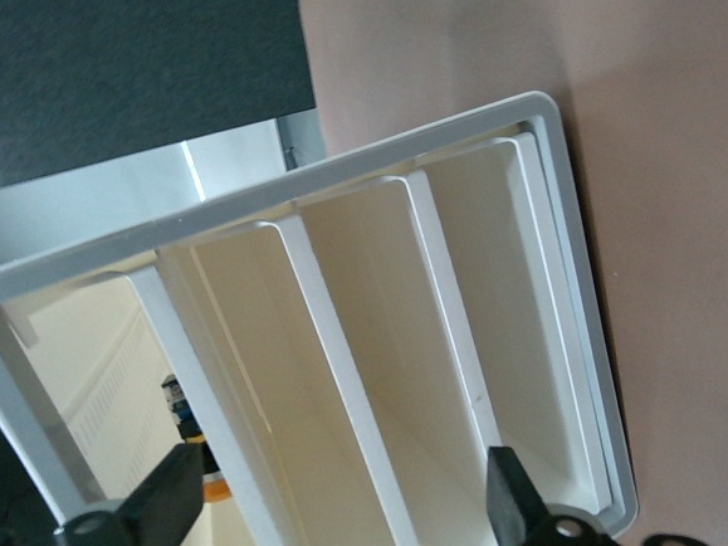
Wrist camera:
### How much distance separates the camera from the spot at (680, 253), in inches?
approximately 8.9 in

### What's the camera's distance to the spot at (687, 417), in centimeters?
approximately 25.2 cm

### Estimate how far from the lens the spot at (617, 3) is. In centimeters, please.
approximately 21.6 cm

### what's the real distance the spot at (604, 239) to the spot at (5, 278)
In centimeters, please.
approximately 28.5 cm

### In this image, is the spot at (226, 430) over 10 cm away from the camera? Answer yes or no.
yes

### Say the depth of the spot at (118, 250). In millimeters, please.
approximately 203 mm

